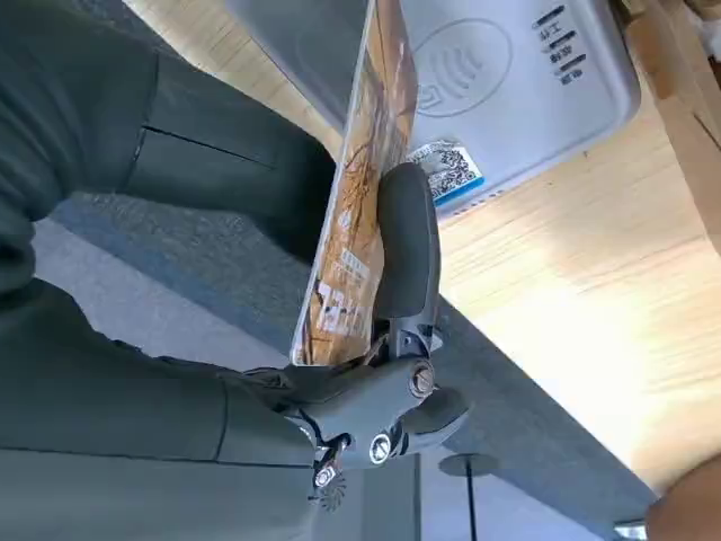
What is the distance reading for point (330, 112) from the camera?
0.515 feet

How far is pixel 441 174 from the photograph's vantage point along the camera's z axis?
170 millimetres

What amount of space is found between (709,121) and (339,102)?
99 millimetres

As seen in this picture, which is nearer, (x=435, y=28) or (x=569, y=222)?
(x=435, y=28)

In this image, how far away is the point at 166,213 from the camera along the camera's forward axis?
128.5cm

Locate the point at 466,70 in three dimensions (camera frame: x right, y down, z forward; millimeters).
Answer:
(31, -59, 143)

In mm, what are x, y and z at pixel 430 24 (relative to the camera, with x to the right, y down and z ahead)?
(20, -68, 135)

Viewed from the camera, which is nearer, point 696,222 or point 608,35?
point 608,35

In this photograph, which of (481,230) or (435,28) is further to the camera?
(481,230)

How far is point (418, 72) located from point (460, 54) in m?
0.013

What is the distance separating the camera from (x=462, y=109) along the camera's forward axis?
152mm

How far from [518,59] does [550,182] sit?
0.248ft

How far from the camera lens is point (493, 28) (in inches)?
5.28

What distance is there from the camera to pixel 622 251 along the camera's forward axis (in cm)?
22.7

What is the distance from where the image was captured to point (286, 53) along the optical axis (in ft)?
0.477

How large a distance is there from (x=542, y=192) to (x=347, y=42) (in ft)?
0.357

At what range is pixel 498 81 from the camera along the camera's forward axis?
0.144m

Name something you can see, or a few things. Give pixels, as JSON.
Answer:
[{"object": "orange printed card", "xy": [357, 214]}]
